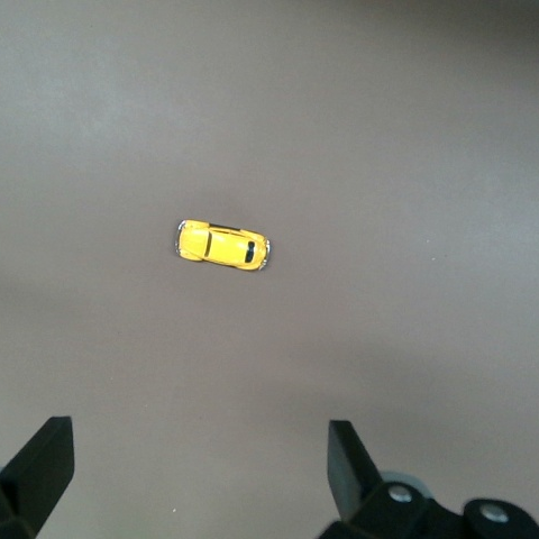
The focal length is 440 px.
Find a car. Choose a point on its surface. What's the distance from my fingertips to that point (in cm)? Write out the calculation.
Where the fingertips would meet: at (204, 429), depth: about 16.4 cm
Car: at (224, 245), depth: about 50.1 cm
Ahead = object depth - fingertip depth = 50.1 - 16.4 = 33.7 cm
Right of the fingertips: about 0.0 cm
Down from the fingertips: about -9.0 cm
Straight-line distance = sqrt(ahead^2 + right^2 + down^2) = sqrt(33.7^2 + 0.0^2 + (-9.0)^2) = 34.9 cm
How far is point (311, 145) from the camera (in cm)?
51.8
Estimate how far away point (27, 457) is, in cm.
12.0
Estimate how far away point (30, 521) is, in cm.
12.3
